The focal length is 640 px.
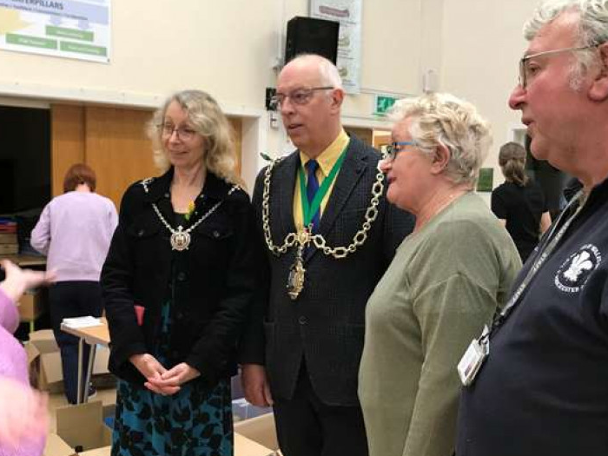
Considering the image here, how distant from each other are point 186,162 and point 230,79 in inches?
159

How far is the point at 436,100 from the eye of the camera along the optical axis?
148 centimetres

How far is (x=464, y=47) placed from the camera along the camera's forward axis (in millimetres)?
7243

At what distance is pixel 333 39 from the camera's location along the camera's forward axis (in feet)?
20.0

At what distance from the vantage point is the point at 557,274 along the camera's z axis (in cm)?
91

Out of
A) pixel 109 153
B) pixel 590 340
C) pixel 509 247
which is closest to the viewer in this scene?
pixel 590 340

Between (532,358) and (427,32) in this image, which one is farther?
(427,32)

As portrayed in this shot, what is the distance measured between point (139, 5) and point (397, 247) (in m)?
4.20

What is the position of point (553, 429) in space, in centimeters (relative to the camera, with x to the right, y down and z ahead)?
(34, 28, 89)

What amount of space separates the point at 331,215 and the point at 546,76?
0.86 meters

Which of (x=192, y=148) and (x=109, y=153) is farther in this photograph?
(x=109, y=153)

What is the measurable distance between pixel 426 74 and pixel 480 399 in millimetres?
6683

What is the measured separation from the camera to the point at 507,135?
681cm

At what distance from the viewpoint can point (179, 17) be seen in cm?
542

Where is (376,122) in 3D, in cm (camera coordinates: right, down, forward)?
(76, -111, 685)

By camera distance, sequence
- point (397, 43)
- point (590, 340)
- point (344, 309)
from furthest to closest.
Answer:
1. point (397, 43)
2. point (344, 309)
3. point (590, 340)

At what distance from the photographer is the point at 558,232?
1.08 metres

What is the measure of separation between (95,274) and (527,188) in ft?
9.92

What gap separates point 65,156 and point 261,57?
2042 millimetres

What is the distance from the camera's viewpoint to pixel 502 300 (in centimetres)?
133

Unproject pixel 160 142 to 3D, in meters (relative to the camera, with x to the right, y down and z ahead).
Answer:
(-0.45, -0.27, 2.01)

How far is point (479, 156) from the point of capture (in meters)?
1.49

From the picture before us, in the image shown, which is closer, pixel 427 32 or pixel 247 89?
pixel 247 89
